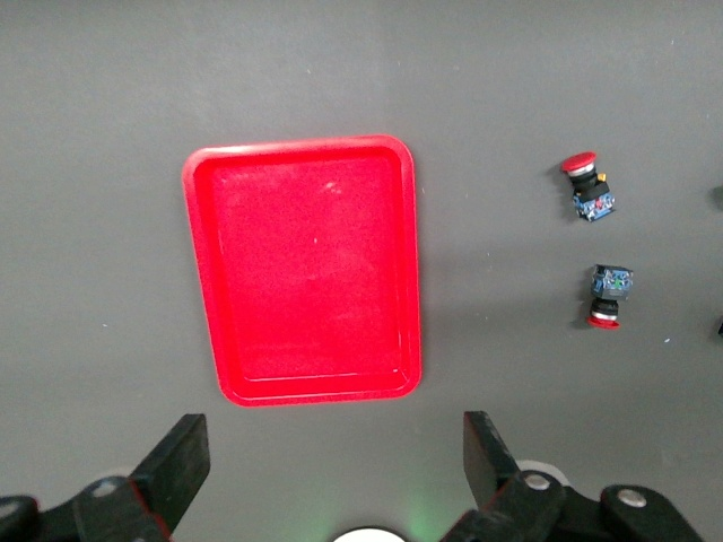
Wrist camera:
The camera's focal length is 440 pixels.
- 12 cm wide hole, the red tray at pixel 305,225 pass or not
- No
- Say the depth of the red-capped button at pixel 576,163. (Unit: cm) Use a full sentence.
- The estimated depth of the red-capped button at pixel 576,163 from the camera is 50.3 cm.
